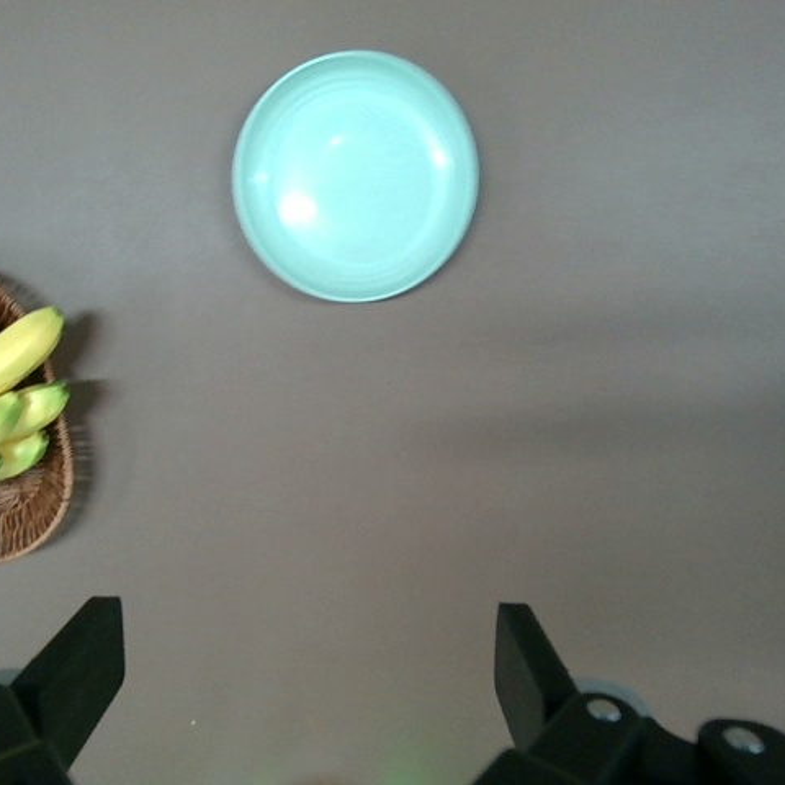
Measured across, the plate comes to 20.5 centimeters.
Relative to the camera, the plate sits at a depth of 53.8 centimeters.
